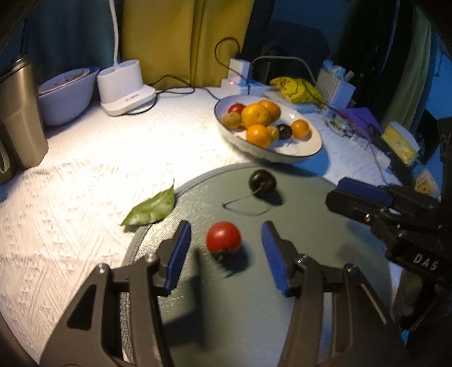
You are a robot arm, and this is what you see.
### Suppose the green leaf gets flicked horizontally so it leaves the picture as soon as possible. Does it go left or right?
left

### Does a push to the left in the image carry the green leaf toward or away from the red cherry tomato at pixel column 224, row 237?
away from

